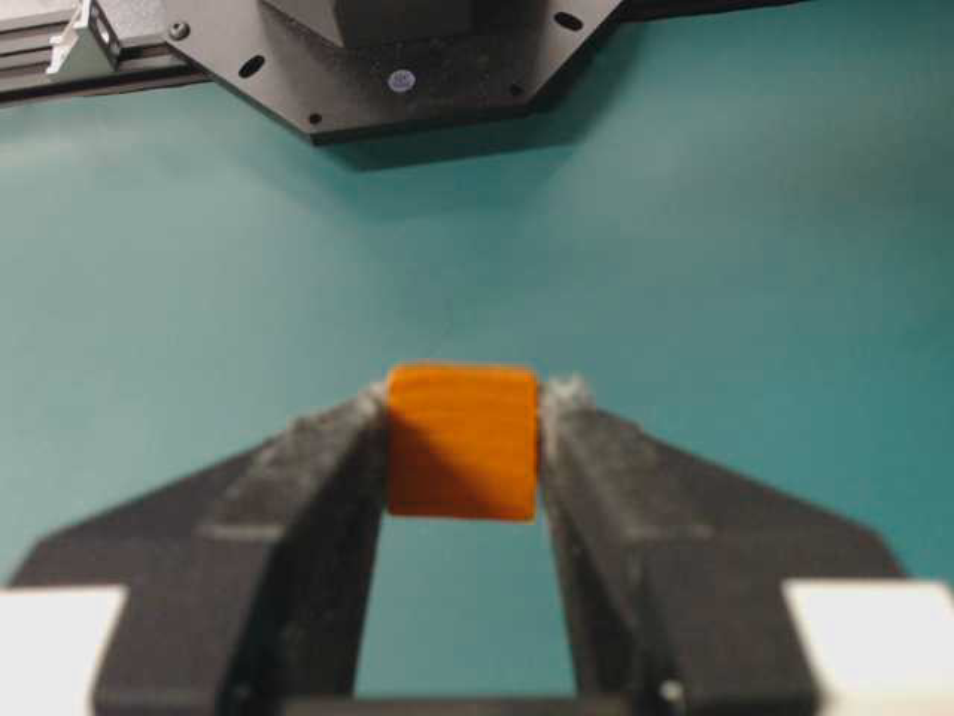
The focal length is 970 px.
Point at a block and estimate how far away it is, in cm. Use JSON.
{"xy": [464, 445], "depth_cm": 14.7}
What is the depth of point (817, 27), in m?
0.36
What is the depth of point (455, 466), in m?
0.15
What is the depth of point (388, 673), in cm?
26.9
